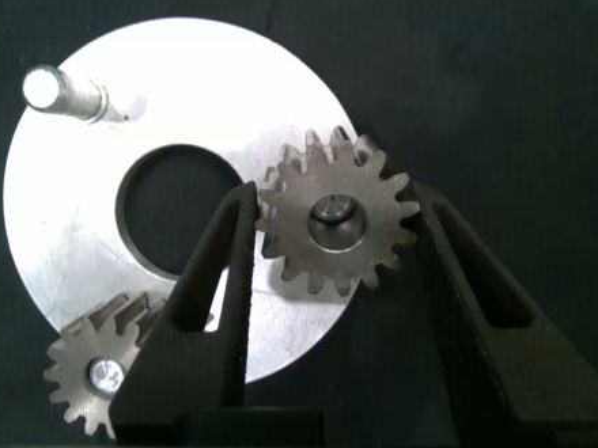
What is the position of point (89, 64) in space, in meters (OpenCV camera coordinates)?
(-0.076, -0.058, 0.156)

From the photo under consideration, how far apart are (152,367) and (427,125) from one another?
0.13 meters

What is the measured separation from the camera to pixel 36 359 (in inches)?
7.10

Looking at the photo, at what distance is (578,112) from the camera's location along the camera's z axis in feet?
0.51

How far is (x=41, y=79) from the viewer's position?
130 millimetres

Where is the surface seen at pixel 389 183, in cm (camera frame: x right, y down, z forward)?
(2.2, -1.0, 10.8)

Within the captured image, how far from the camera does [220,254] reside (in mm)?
97

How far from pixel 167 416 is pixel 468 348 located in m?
0.05

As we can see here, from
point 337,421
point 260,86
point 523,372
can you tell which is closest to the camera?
point 523,372

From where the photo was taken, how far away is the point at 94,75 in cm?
15.7

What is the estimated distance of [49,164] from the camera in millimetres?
162

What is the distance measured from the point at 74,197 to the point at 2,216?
0.04 meters

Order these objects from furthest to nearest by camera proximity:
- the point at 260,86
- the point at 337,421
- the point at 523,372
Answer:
the point at 337,421 > the point at 260,86 > the point at 523,372

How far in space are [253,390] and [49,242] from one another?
0.10 metres

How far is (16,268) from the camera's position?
0.17 meters

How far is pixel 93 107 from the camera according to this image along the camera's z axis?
0.15 meters

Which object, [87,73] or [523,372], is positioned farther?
[87,73]

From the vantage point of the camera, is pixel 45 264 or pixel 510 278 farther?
pixel 45 264

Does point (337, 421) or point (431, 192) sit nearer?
point (431, 192)

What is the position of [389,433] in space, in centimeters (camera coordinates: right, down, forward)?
(3.6, 8.4, 17.9)

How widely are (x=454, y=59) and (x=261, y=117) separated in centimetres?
7.1

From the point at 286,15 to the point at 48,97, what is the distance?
0.08 meters

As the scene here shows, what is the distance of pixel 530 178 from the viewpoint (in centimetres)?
16.0
